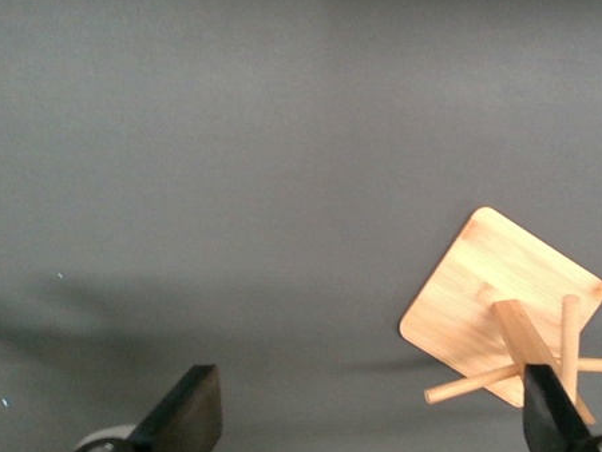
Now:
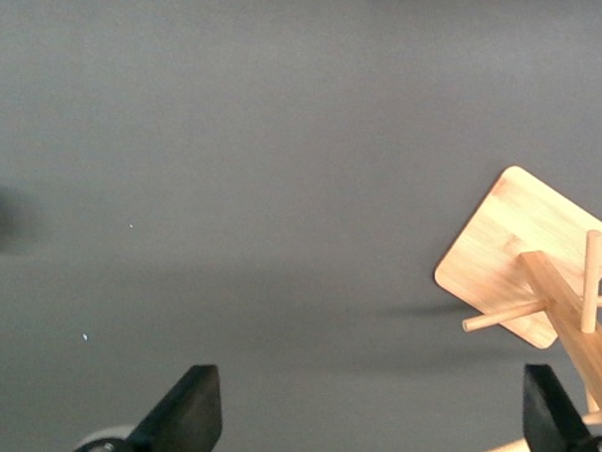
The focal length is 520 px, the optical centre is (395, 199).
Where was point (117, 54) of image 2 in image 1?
[45, 84]
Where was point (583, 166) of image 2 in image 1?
[560, 206]
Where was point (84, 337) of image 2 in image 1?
[4, 403]
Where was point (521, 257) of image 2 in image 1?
[494, 307]
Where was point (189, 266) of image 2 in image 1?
[125, 320]
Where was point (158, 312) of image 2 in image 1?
[90, 371]
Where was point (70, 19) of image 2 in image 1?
out of view
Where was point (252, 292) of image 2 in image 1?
[196, 348]
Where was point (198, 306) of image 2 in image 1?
[136, 365]
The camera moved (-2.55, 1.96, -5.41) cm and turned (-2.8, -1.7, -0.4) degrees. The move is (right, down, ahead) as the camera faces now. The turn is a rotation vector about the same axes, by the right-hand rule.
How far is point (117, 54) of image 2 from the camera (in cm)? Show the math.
Match in image 1: (45, 84)
Lens distortion: small
Corrected for the turn = (45, 84) rotated by (2.8, 1.7, 0.4) degrees = (64, 57)
Shift in x = 64 - 117 = -53 px
Pixels from centre = 64 - 395 = -331 px
Depth = (focal length * move right - pixels from centre * move ahead) / shift = (520 * (-2.55) - (-331) * (-5.41)) / (-53) = (-1326 - 1790.71) / (-53) = -3116.71 / (-53) = 58.8 cm
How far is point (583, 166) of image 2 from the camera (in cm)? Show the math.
Match in image 1: (560, 206)
Lens distortion: small
Corrected for the turn = (560, 206) rotated by (2.8, 1.7, 0.4) degrees = (577, 182)
Shift in y = 182 - 166 = 16 px
Pixels from centre = 182 - 199 = -17 px
Depth = (focal length * move down - pixels from centre * move ahead) / shift = (520 * 1.96 - (-17) * (-5.41)) / 16 = (1019.2 - 91.97) / 16 = 927.23 / 16 = 58.0 cm
